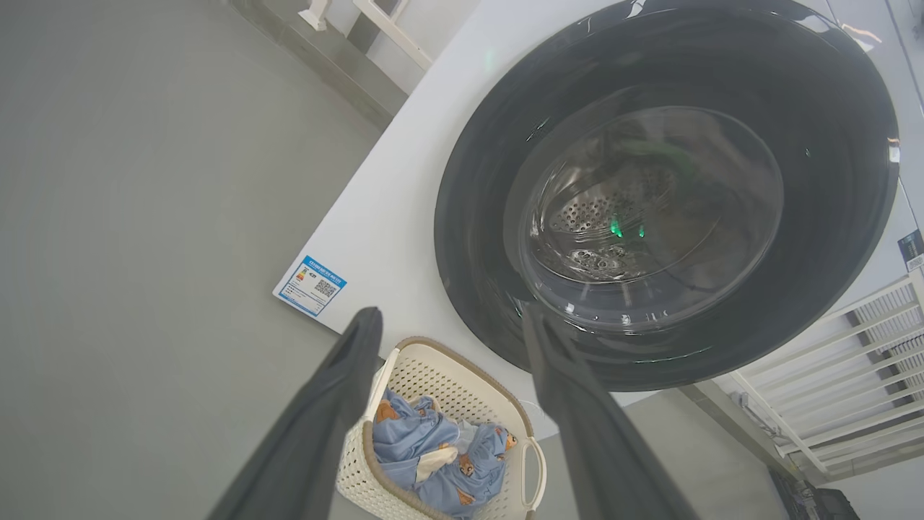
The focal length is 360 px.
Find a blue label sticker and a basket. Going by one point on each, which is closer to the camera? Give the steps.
Blue label sticker: pixel (312, 286), depth ≈ 50.9 cm
Basket: pixel (424, 370), depth ≈ 57.0 cm
Comparison: 50.9 < 57.0
Closer to the camera: blue label sticker
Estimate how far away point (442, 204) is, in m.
0.380
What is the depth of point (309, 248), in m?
0.470
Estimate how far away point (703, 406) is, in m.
1.523
